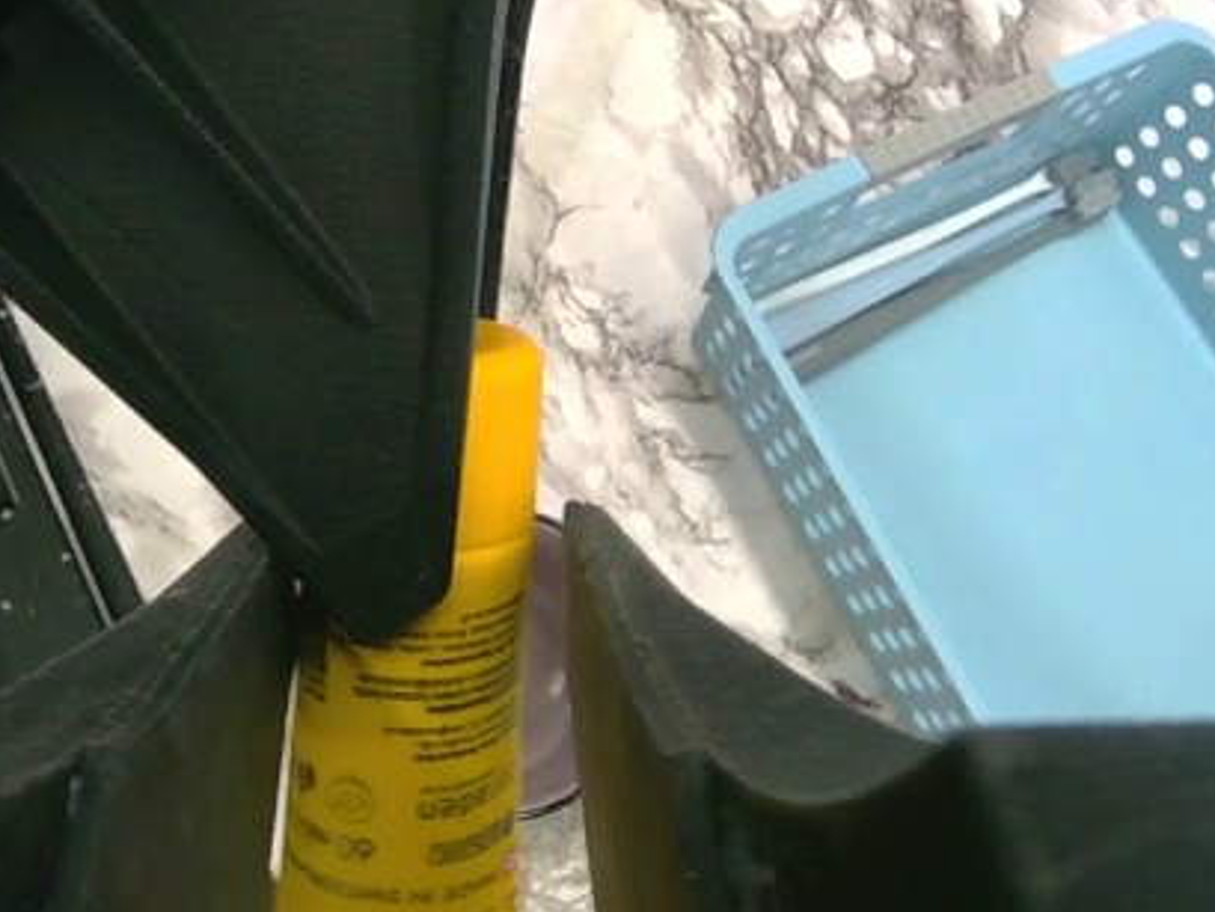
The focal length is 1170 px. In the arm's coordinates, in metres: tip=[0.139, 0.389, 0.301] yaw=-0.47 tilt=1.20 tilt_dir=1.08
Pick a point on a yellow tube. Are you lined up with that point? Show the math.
Yellow tube: pixel (399, 848)
Going straight down, the gripper lands at: (430, 532)
Error right in the image: about -0.003 m
Error up in the image: about -0.038 m
Image right, in the arm's axes = (cos(yaw), sin(yaw)) = (cos(-0.47), sin(-0.47)) = (0.892, -0.453)
Image up, in the arm's axes = (-sin(yaw), cos(yaw)) = (0.453, 0.892)
Move = error right * image right + error up * image up = -0.003 * (0.892, -0.453) + (-0.038) * (0.453, 0.892) = (-0.020, -0.033) m
Target = tip + move = (0.139, 0.389) + (-0.020, -0.033) = (0.119, 0.356) m
Distance to move = sqrt((-0.020)^2 + (-0.033)^2) = 0.039 m
Lined up (within 0.02 m)? 0.039 >= 0.02, so no
